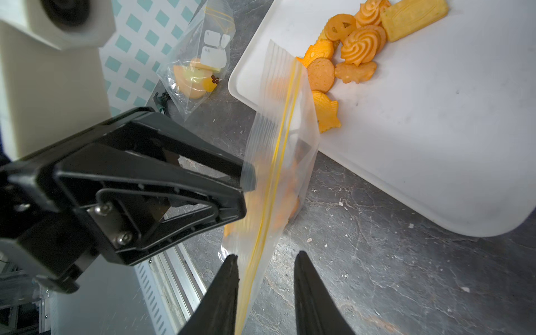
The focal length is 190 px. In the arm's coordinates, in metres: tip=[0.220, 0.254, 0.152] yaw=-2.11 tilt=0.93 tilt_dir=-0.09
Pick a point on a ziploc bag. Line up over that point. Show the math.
Ziploc bag: at (192, 71)
Going straight down, the gripper lands at: (328, 250)
Error right in the image ~ -0.190 m
Error up in the image ~ 0.269 m
Image right, in the arm's axes = (cos(yaw), sin(yaw)) = (cos(-2.11), sin(-2.11)) = (-0.513, -0.858)
Image up, in the arm's axes = (-sin(yaw), cos(yaw)) = (0.858, -0.513)
Move = error right * image right + error up * image up = -0.190 * (-0.513, -0.858) + 0.269 * (0.858, -0.513) = (0.328, 0.025) m
Target = tip + move = (0.220, 0.254) + (0.328, 0.025) = (0.548, 0.279) m
Distance to move = sqrt(0.328**2 + 0.025**2) = 0.329 m
Lined up before moving (within 0.02 m)? 0.329 >= 0.02, so no
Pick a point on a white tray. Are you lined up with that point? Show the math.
White tray: at (436, 134)
Going straight down, the gripper lands at: (328, 250)
Error right in the image ~ 0.116 m
Error up in the image ~ 0.103 m
Image right, in the arm's axes = (cos(yaw), sin(yaw)) = (cos(-2.11), sin(-2.11)) = (-0.513, -0.858)
Image up, in the arm's axes = (-sin(yaw), cos(yaw)) = (0.858, -0.513)
Move = error right * image right + error up * image up = 0.116 * (-0.513, -0.858) + 0.103 * (0.858, -0.513) = (0.029, -0.152) m
Target = tip + move = (0.220, 0.254) + (0.029, -0.152) = (0.249, 0.102) m
Distance to move = sqrt(0.029**2 + (-0.152)**2) = 0.155 m
Lined up (within 0.02 m)? 0.155 >= 0.02, so no
